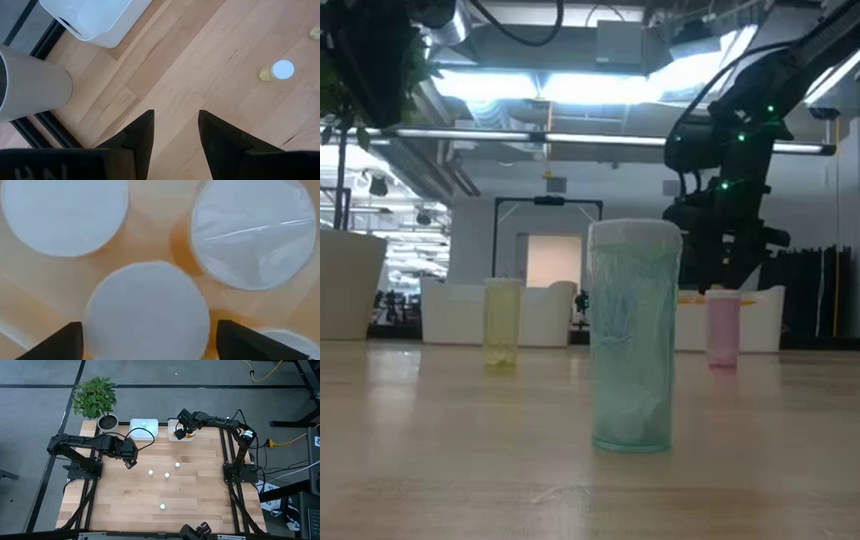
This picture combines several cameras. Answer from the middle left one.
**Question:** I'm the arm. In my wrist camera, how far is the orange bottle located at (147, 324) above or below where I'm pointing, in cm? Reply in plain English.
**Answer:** Offset is 0.6cm up.

